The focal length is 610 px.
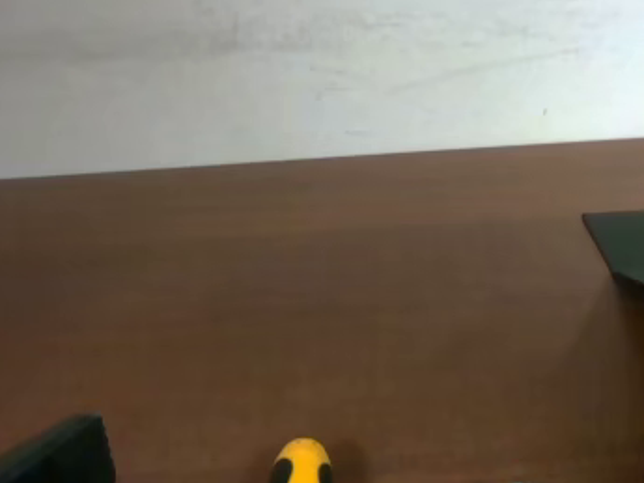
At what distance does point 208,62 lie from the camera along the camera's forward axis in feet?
1.91

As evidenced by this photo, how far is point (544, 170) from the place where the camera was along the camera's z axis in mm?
549

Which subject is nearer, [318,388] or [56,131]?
[318,388]

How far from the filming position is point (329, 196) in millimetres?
551

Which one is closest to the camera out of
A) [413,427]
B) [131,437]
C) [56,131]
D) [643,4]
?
[413,427]

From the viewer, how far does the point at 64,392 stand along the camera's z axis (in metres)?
0.37

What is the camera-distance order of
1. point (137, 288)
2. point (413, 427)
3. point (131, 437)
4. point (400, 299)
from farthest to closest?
1. point (137, 288)
2. point (400, 299)
3. point (131, 437)
4. point (413, 427)

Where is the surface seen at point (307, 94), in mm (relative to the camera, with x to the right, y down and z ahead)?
(-13, -143, 591)

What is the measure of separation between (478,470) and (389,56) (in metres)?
0.40

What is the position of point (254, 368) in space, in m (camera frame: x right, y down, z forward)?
(-0.038, 0.075, 0.368)

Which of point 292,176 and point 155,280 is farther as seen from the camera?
point 292,176

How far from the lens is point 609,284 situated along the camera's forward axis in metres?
0.39

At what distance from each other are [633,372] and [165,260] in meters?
0.34

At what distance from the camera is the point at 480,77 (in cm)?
56.9

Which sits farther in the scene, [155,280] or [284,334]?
[155,280]

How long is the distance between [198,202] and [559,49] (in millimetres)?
366

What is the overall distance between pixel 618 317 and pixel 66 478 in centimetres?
35.3

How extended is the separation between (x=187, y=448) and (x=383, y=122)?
14.95 inches

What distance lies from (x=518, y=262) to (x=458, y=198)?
0.11m

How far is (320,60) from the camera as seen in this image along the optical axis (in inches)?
22.58

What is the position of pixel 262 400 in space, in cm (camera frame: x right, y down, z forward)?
(-3.2, 8.8, 34.6)

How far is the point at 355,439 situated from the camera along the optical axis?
311 millimetres

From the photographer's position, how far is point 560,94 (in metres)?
0.57
